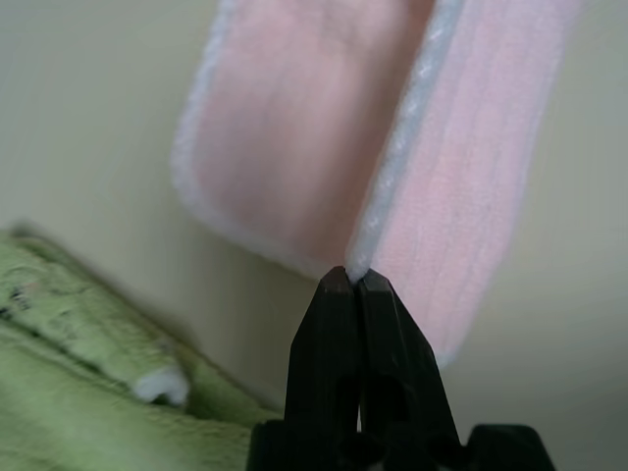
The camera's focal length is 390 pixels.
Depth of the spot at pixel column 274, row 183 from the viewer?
181 millimetres.
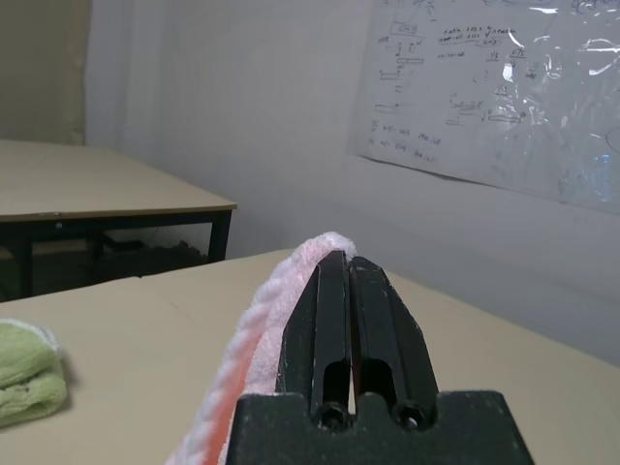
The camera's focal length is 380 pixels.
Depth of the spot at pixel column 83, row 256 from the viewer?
2141 millimetres.
